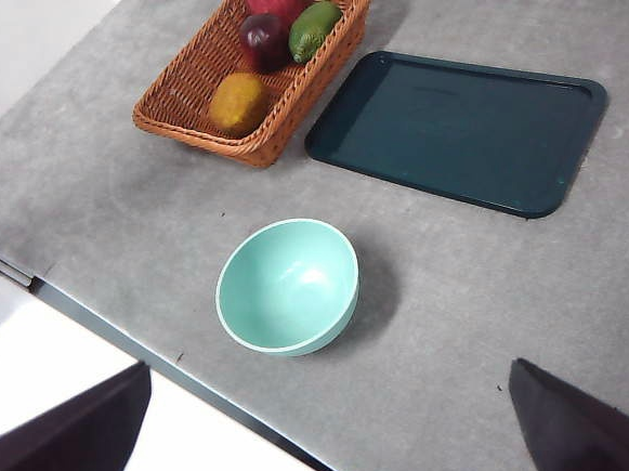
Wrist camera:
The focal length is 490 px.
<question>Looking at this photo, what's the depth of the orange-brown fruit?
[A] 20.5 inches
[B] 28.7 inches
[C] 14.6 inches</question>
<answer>A</answer>
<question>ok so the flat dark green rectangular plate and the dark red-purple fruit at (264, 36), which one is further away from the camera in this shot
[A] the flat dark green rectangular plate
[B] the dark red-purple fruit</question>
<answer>B</answer>
